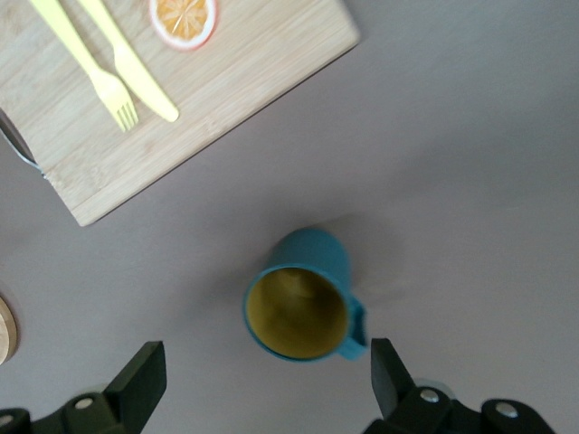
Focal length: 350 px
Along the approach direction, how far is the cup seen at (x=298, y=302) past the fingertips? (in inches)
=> 6.5 in
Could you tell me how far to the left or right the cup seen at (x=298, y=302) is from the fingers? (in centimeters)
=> 1.9 cm right
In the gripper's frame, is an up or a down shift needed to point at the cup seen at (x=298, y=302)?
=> down
